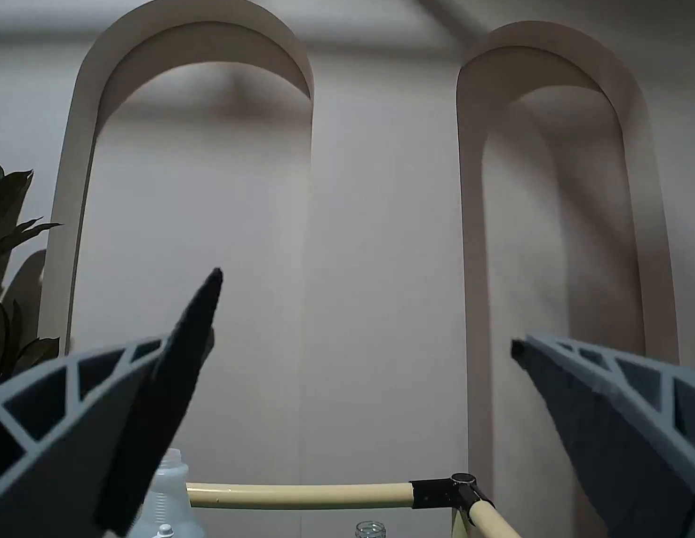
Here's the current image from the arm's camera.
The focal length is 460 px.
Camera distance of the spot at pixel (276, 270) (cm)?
160 cm
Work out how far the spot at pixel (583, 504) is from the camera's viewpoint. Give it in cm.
160 cm
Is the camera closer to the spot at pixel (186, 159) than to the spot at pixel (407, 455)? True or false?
false
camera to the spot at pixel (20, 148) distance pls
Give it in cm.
137 cm
